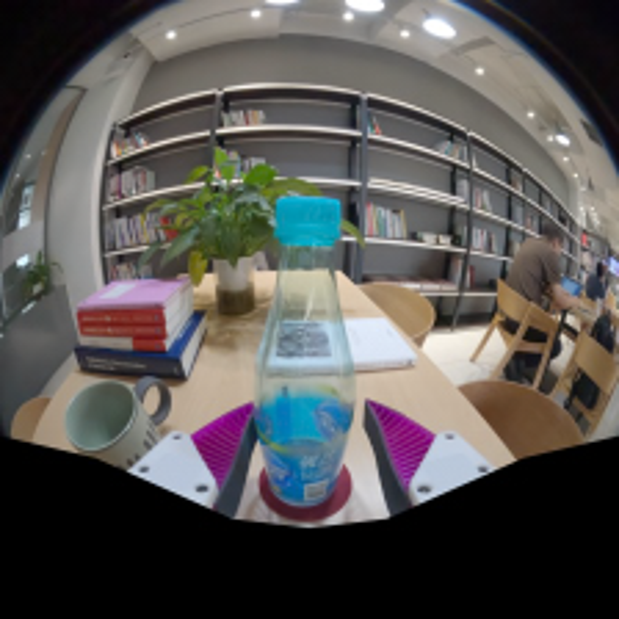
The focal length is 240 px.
Find out if the surface at (230,214) is farther than 9.2 inches from the camera
True or false?
true
Please compute the straight-line distance between the surface at (230,214) and the surface at (346,189). Roughly is fine. Don't use digits.
sixty-eight inches
The surface at (200,407) from the surface at (385,321), distance? Roughly is fine. Don't use digits.
fifteen inches
Could you estimate how far the surface at (426,194) is from the camera? Roughly is fine. Don't use digits.
sixty-three inches
Which one's further back, the surface at (200,407) or the surface at (346,189)?
the surface at (346,189)
So how far away from us is the surface at (344,280) in this picture? Roughly is fine. Don't use digits.
thirty-four inches
The surface at (319,321) is how far from the camera? Roughly is fine. Don't use digits.
four inches
Compute the depth of the surface at (385,321) in camera coordinates. Roughly is fine. Don't use digits.
nineteen inches
